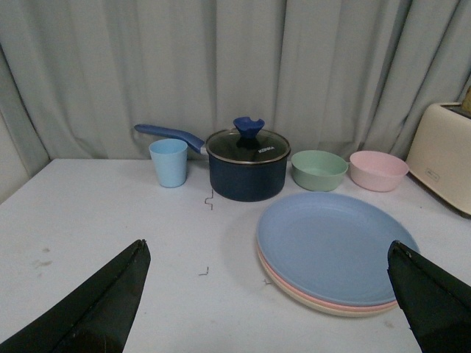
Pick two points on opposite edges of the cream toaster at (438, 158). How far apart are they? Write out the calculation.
Real size ≈ 19.1 cm
Endpoints: (438, 104), (438, 195)
Size in pixels = 195 − 104 = 91 px
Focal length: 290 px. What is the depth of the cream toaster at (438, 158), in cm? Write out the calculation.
Depth = focal length × real size ÷ size in pixels = 290 × 19.1 ÷ 91 = 60.9 cm
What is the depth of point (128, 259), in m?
0.086
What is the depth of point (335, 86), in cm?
61.6
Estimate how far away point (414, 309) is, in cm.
8.6
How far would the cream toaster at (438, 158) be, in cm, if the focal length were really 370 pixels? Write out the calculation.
Depth = focal length × real size ÷ size in pixels = 370 × 19.1 ÷ 91 = 77.7 cm
